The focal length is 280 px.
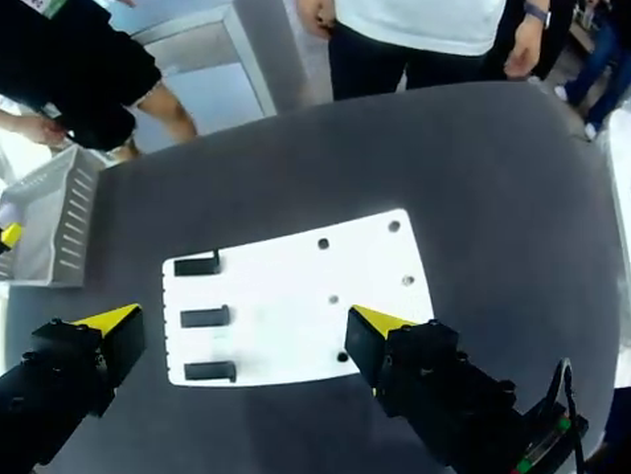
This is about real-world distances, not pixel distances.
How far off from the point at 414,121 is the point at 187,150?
0.333m

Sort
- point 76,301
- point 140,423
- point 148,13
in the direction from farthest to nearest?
point 148,13, point 76,301, point 140,423

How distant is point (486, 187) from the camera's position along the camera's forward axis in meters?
0.303

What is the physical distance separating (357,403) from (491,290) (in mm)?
185

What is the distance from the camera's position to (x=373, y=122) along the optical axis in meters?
0.350

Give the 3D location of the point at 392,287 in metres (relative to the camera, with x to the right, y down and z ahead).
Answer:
(0.080, 0.053, 0.279)

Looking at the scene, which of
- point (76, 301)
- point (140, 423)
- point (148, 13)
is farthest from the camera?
point (148, 13)

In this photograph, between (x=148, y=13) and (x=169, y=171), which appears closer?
(x=169, y=171)

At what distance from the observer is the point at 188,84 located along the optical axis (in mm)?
874

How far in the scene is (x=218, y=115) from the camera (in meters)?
0.981

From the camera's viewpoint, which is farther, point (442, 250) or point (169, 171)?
point (169, 171)

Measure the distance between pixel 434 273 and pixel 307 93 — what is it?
4.155 feet

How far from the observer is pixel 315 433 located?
0.245 meters

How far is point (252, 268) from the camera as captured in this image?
303 millimetres

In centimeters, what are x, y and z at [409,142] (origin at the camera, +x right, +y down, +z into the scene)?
(12.6, -11.7, 33.4)

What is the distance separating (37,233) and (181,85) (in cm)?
79.7

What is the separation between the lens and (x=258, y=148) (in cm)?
35.8

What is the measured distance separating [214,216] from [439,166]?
0.290m

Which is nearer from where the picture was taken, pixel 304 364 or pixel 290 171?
pixel 304 364

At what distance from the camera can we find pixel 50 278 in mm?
251

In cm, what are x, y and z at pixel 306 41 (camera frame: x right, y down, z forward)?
(-0.1, -115.8, 138.7)

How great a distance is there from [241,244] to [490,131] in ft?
1.224

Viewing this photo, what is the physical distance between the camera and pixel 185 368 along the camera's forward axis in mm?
252
